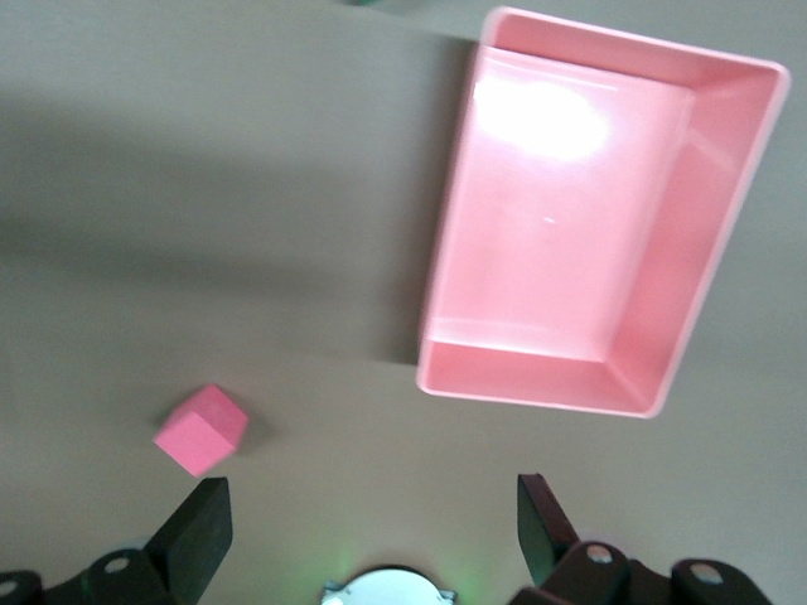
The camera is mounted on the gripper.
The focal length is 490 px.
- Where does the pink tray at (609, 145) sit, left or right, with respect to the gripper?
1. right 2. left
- 1
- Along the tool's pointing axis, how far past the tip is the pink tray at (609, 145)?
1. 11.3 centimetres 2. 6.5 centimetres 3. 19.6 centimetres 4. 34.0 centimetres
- 4
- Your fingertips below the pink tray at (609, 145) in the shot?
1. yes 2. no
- 1
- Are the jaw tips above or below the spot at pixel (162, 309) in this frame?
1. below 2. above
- 1
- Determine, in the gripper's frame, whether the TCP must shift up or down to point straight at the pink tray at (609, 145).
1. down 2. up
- 2
